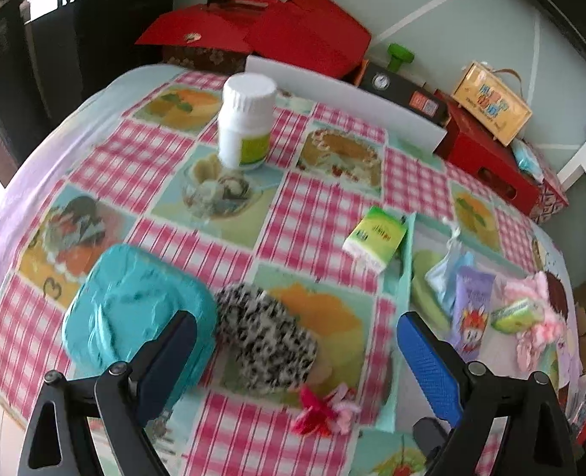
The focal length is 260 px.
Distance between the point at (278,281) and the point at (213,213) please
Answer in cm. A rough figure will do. 9
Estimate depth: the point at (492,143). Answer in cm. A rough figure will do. 47
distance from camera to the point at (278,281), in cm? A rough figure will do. 23
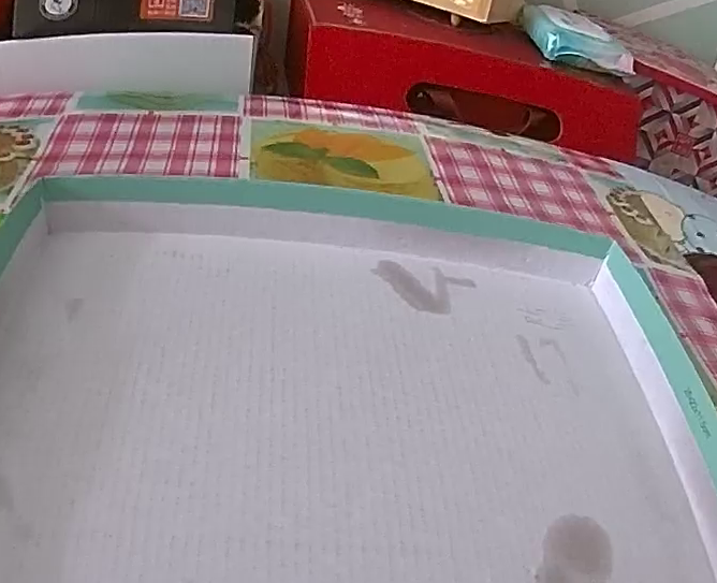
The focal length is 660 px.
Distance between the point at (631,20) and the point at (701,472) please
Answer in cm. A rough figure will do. 76
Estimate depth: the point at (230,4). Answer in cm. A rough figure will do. 51
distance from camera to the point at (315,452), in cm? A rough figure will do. 22
